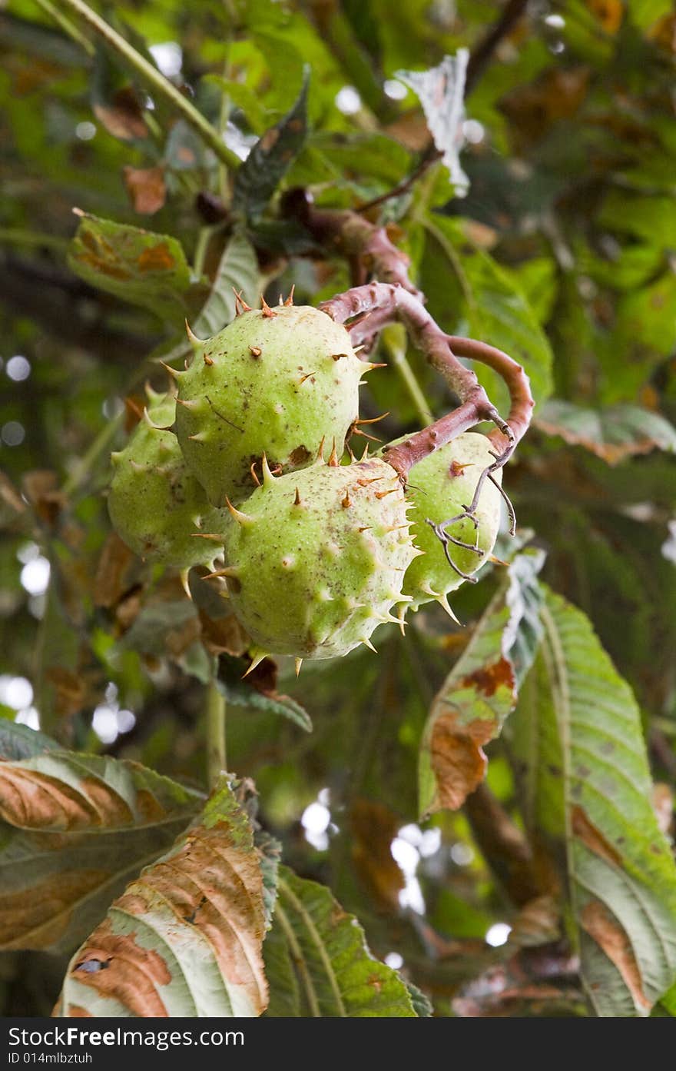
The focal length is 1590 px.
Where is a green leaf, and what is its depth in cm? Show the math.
Pixel: (480, 690)
Edge pixels: (425, 816), (540, 550)
Span in the image = √((540 - 425)² + (816 - 550)²) = 290 px
Physical span ≈ 9.1 cm
Depth = focal length · physical span / span in the image = 1590 · 9.1 / 290 = 49.9 cm
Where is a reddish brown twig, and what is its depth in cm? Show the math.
Pixel: (457, 377)
Edge pixels: (382, 283), (515, 529)
Span in the image = √((515 - 382)² + (529 - 283)²) = 280 px
Physical span ≈ 7.5 cm
Depth = focal length · physical span / span in the image = 1590 · 7.5 / 280 = 42.6 cm
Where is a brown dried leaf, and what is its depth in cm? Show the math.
Pixel: (182, 929)
Edge pixels: (116, 1013), (253, 836)
Span in the image = √((253 - 116)² + (1013 - 836)²) = 224 px
Physical span ≈ 6.1 cm
Depth = focal length · physical span / span in the image = 1590 · 6.1 / 224 = 43.3 cm
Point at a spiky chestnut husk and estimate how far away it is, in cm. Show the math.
Pixel: (319, 559)
Edge pixels: (259, 657), (381, 460)
Span in the image = √((381 - 259)² + (657 - 460)²) = 232 px
Physical span ≈ 5.5 cm
Depth = focal length · physical span / span in the image = 1590 · 5.5 / 232 = 37.7 cm
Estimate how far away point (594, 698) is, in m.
0.586
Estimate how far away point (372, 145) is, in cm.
59.6
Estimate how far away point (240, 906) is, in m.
0.441
